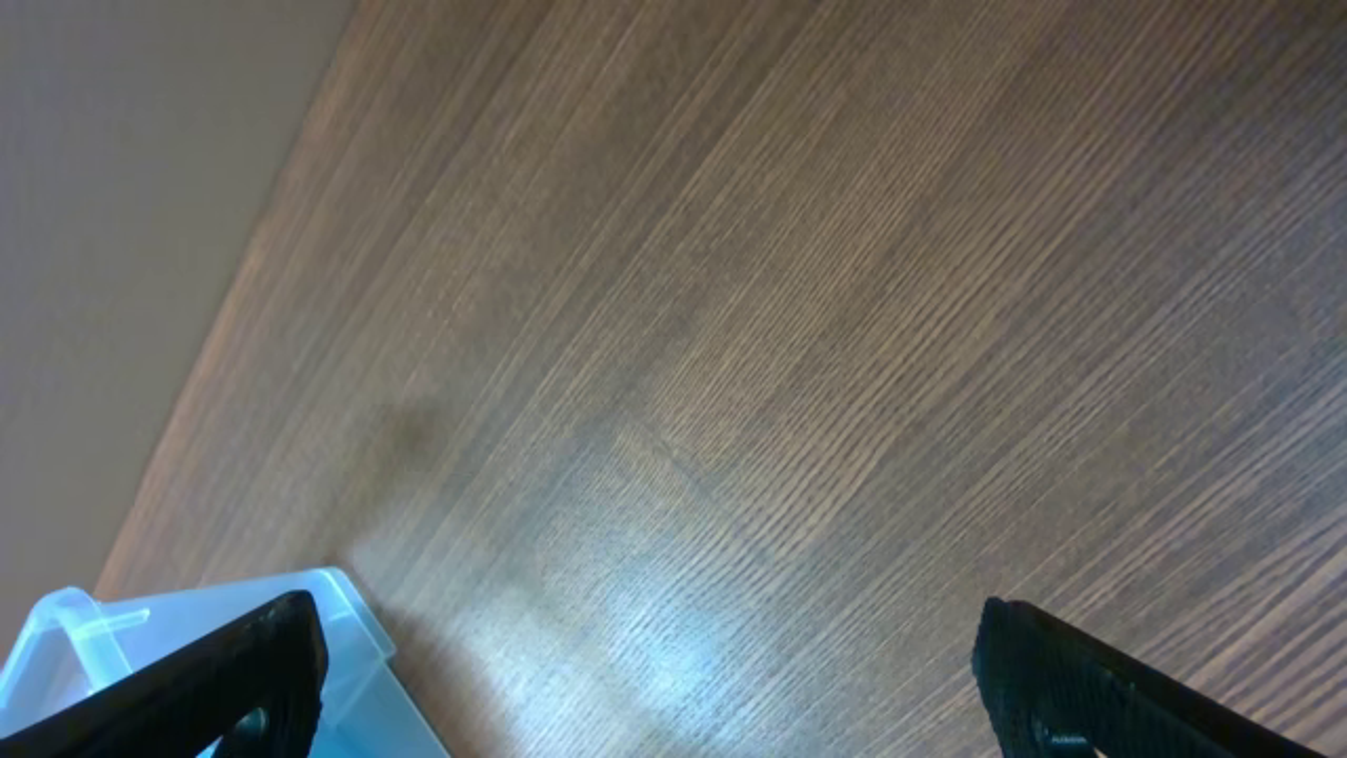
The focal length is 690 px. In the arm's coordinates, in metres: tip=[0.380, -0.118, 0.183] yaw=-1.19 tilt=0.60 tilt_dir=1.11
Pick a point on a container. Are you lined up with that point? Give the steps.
Container: at (91, 641)
Where the gripper would land, going straight down: (873, 469)
Gap right in the image ≈ -0.297 m
Gap up in the image ≈ -0.075 m
Image right, in the arm's axes = (cos(yaw), sin(yaw)) = (cos(-1.19), sin(-1.19)) = (0.372, -0.928)
Image up, in the arm's axes = (-sin(yaw), cos(yaw)) = (0.928, 0.372)
Move = gap right × image right + gap up × image up = -0.297 × (0.372, -0.928) + (-0.075) × (0.928, 0.372) = (-0.180, 0.248) m
New position = tip + move = (0.380, -0.118) + (-0.180, 0.248) = (0.200, 0.130) m
Distance to move = √((-0.180)² + 0.248²) = 0.306 m
Lined up (within 0.02 m)? 0.306 ≥ 0.02, so no
